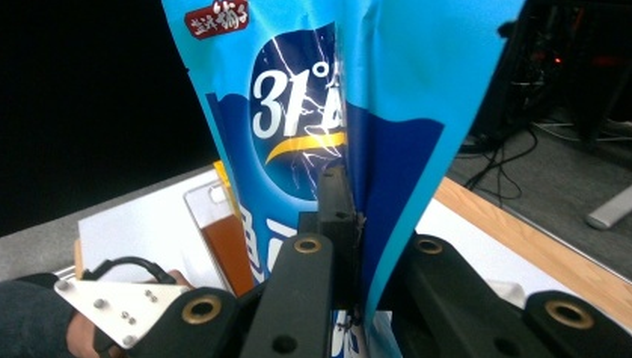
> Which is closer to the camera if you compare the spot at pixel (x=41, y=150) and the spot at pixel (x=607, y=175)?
spot at pixel (x=41, y=150)
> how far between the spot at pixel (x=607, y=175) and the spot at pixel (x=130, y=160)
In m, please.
2.04
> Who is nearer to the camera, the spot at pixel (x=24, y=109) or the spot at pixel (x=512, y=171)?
spot at pixel (x=24, y=109)
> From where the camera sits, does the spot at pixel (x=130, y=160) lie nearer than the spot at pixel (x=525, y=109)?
Yep
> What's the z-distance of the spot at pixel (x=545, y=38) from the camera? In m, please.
1.62
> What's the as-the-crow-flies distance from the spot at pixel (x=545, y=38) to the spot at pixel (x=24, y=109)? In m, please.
2.22
